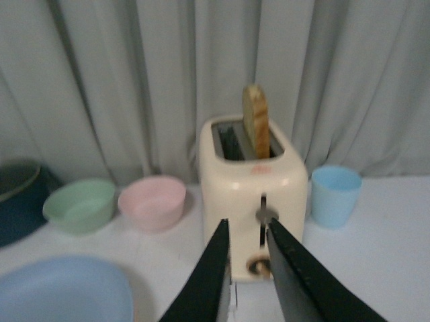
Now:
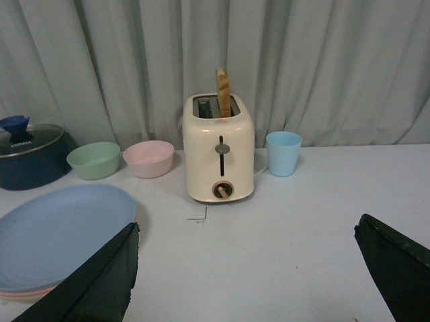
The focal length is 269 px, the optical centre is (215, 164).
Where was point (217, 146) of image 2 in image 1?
[258, 211]
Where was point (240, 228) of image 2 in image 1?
out of view
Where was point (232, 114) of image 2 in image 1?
[271, 153]
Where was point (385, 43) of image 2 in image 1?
out of view
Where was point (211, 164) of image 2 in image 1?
[246, 233]
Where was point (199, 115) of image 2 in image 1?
[224, 154]
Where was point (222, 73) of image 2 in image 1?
[257, 94]
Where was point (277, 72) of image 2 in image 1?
[324, 86]
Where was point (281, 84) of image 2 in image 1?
[328, 102]
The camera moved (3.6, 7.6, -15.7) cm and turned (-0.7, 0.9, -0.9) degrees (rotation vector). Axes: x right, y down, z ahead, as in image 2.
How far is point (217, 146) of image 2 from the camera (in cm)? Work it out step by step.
In image 1: (258, 211)
Lens distortion: small
With the camera's turn undone = (258, 211) rotated by (0.7, -0.9, 0.9) degrees = (253, 208)
Parallax in y = 208 - 146 = 62 px
Pixels from centre = 208 - 164 = 44 px
Depth = (focal length × move down - pixels from centre × move ahead) / parallax = (269 × 7.6 - 44 × (-15.7)) / 62 = (2044.4 - (-690.8)) / 62 = 2735.2 / 62 = 44.1 cm
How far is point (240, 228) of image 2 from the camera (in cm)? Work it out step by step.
In image 1: out of view, so can't triangulate
Estimated depth ≈ 46.2 cm
